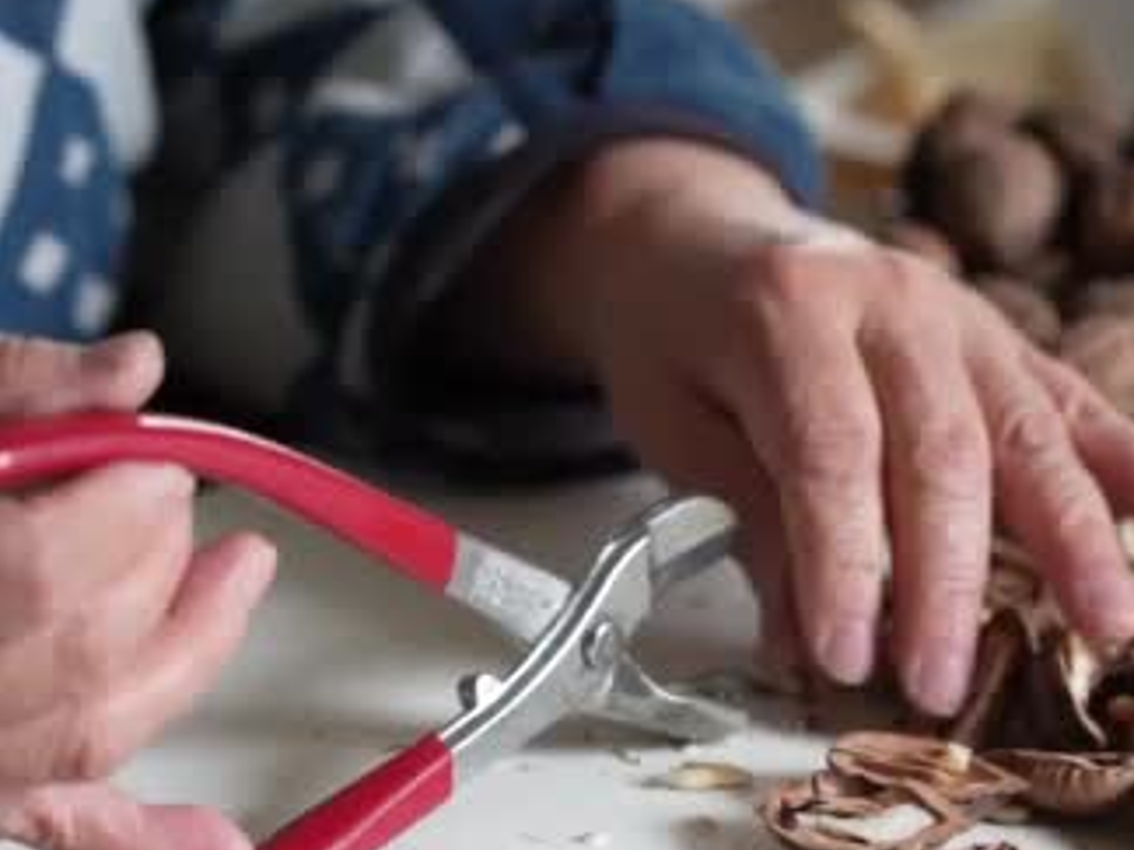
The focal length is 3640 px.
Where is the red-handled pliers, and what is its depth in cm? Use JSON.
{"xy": [428, 764], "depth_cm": 71.4}
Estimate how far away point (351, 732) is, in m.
0.78
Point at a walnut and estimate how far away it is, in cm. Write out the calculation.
Location: (845, 820)
Endpoints: (764, 820), (943, 820)
Apparent size = 943 − 764 = 179 px
Physical size ≈ 3.6 cm
Depth = focal length × physical size ÷ apparent size = 3640 × 3.6 ÷ 179 = 73.2 cm
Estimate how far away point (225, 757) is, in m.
0.77
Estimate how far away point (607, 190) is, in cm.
89.8
